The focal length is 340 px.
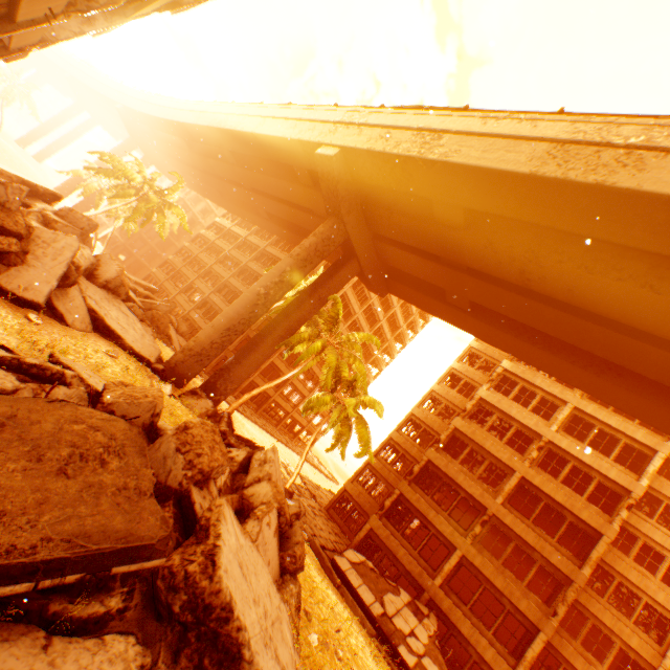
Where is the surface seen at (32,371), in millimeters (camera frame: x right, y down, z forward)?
(-6769, 809, 7508)

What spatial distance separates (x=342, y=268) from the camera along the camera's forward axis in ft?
73.2

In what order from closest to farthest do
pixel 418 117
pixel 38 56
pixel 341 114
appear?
1. pixel 418 117
2. pixel 341 114
3. pixel 38 56

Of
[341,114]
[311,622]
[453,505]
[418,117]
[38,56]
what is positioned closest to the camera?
[311,622]

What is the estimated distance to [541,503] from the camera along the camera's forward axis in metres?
20.1

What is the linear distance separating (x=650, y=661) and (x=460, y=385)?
759 inches

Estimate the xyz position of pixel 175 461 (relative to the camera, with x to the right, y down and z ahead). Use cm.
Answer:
(-303, 240, 637)

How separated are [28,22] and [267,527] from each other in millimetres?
10741

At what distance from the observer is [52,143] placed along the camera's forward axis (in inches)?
2375

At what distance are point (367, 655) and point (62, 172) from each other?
52.0 meters

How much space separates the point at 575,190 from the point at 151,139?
181 feet

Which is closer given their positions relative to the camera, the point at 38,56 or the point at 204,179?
the point at 204,179

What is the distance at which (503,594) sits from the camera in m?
18.4

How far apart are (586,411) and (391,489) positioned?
1551cm

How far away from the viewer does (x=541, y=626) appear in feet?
56.0

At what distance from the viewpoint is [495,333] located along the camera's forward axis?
1969 centimetres

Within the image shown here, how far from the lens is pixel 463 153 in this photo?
1328 cm

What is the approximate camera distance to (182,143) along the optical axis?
3894 centimetres

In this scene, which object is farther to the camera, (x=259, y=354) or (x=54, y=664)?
(x=259, y=354)

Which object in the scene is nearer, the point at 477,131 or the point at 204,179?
the point at 477,131

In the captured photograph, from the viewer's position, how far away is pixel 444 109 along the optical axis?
15.6 m

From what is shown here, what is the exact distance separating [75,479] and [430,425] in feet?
96.4

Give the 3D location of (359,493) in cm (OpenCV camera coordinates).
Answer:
(211, 1359, 2870)
